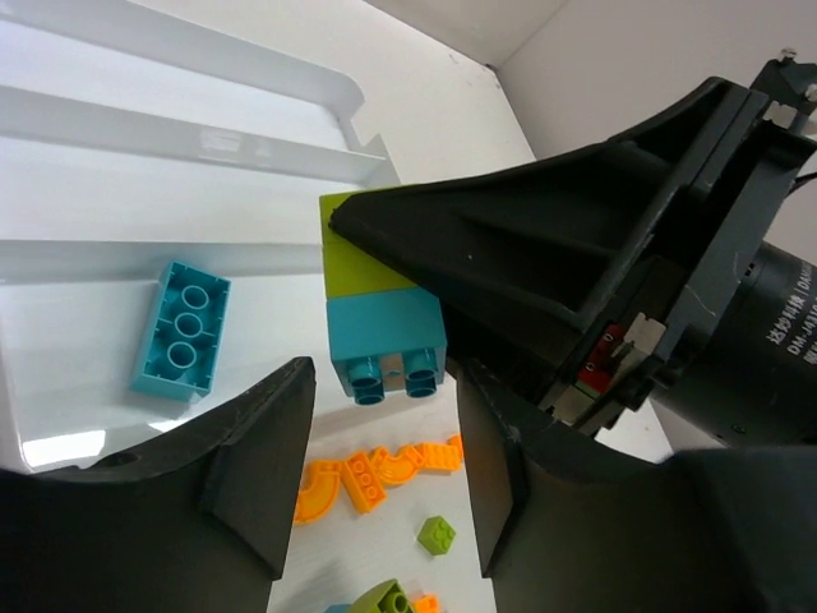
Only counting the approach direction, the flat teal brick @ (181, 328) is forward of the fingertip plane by 68 millimetres.
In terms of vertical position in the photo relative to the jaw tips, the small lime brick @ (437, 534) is further down.
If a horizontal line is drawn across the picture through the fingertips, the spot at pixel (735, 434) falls below it.
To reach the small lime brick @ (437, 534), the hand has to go right.
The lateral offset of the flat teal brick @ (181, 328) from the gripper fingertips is 107 millimetres to the left.
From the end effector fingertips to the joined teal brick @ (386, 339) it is 16 millimetres.
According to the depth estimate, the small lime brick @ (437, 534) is 300 millimetres from the camera.
